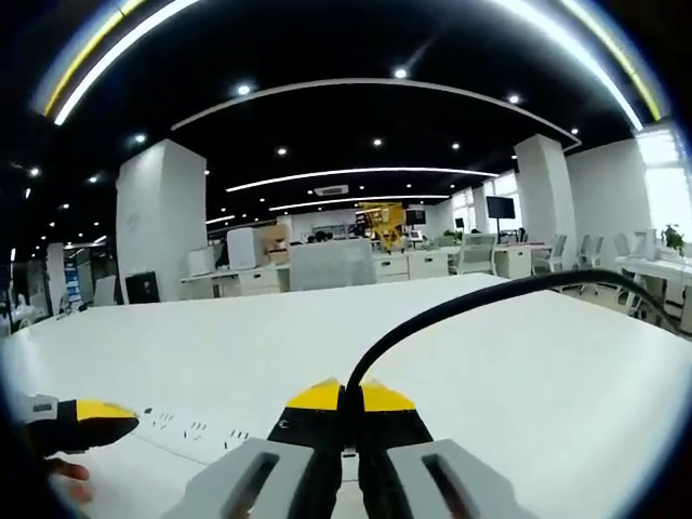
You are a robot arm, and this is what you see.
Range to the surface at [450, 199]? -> I'd say 484.9 centimeters.
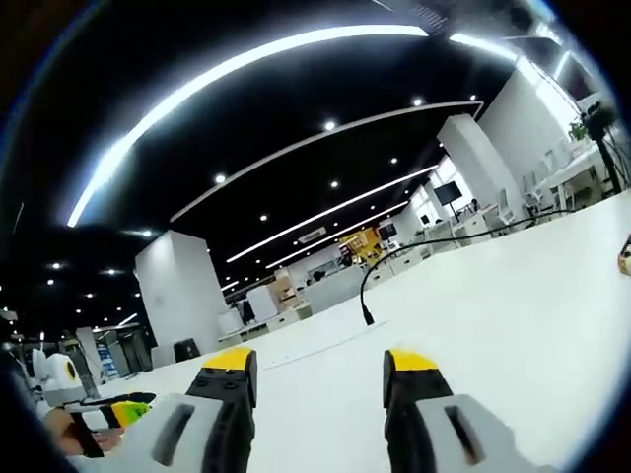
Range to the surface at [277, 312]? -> I'd say 242.2 centimeters.
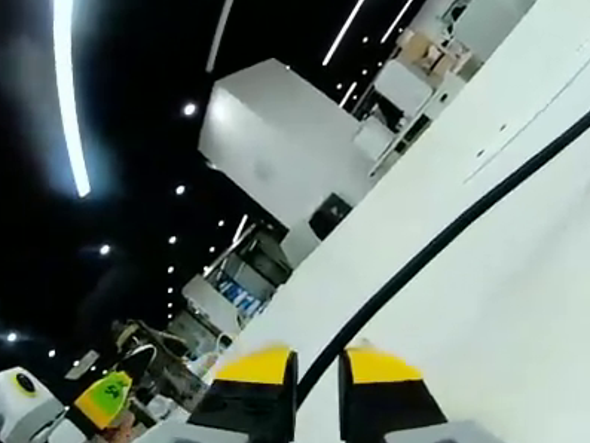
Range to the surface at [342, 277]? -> I'd say 49.9 centimeters.
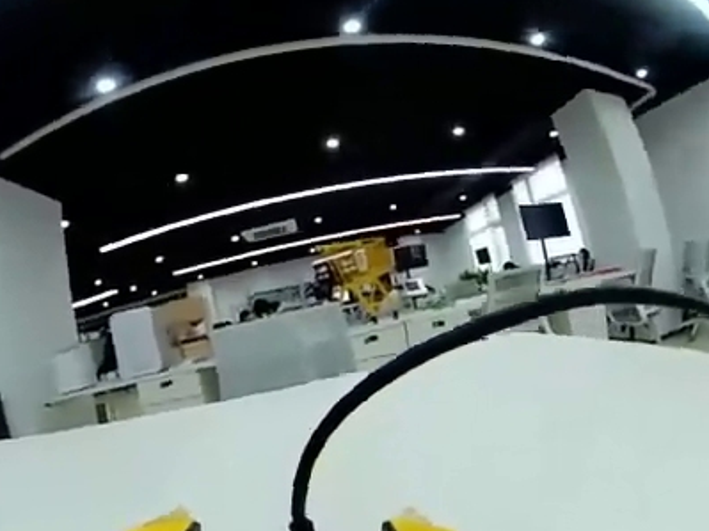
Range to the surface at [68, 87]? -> I'd say 192.0 centimeters.
